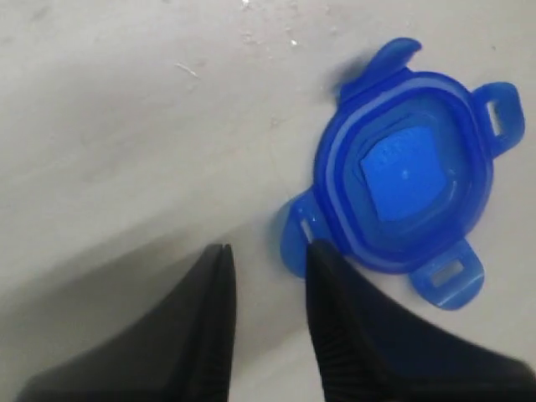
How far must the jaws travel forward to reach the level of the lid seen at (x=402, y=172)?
58 mm.
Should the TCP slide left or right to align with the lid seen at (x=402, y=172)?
Right.
